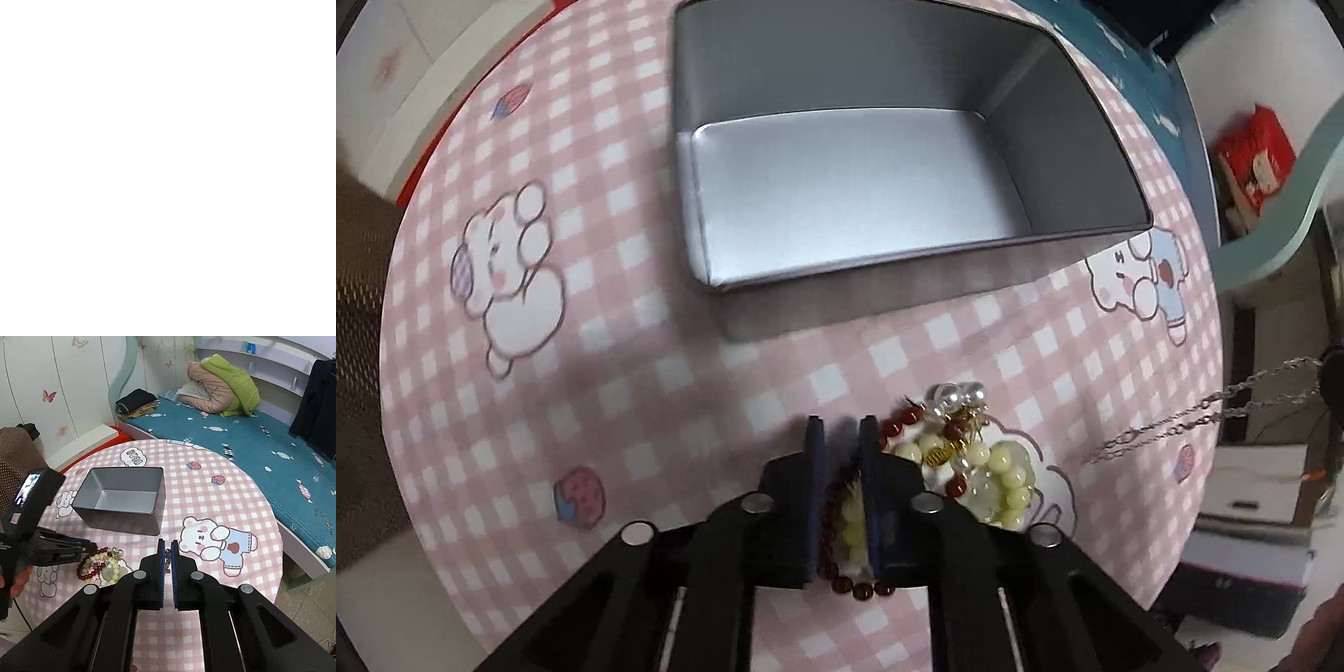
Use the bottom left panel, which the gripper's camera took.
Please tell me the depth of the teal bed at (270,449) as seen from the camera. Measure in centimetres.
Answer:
About 84.1 cm from the camera.
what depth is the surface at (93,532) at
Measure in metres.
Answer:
Maybe 0.271 m.
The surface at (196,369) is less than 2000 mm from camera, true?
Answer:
yes
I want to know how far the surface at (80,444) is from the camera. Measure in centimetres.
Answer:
Depth: 107.7 cm.
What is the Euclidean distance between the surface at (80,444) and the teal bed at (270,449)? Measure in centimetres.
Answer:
Straight line: 140.0 cm.
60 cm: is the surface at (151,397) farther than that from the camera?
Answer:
yes
